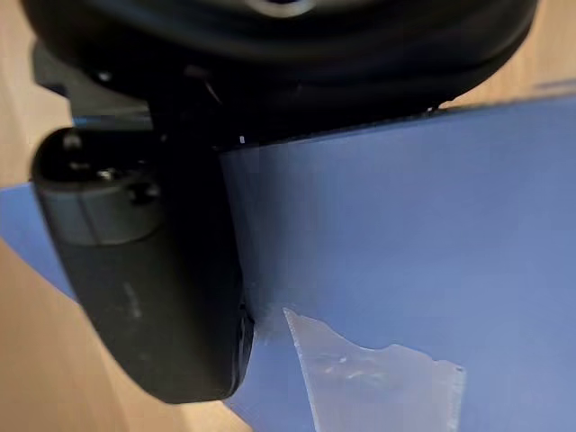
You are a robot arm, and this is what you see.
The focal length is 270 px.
what depth is the blue cover at 432,234 at
Use mm. Tell me briefly.
Somewhere near 60 mm.
what depth is the point at 519,295 at
Use mm. Tell me briefly.
Somewhere near 62 mm.
what depth is the point at 293,270 at
Use mm. Tell me briefly.
Somewhere near 79 mm.
what depth is the point at 374,414 at
Use mm. Tell me briefly.
Somewhere near 107 mm.
what depth is the point at 346,309 at
Use mm. Tell me briefly.
Somewhere near 79 mm.
what depth is the point at 496,377 at
Use mm. Tell me briefly.
Somewhere near 79 mm.
Can you tell if the point at 429,252 is more than 100 mm away from the camera? (Y/N)
N
